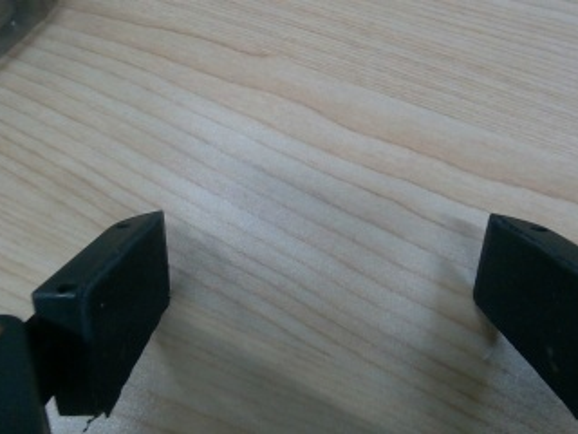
| larger camera distance the surface at [313, 33] or the surface at [167, 219] | the surface at [313, 33] |
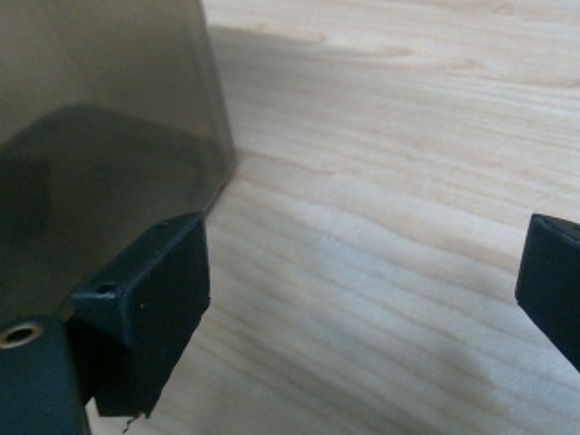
| larger camera distance the surface at [528, 176] or the surface at [149, 323] | the surface at [528, 176] |
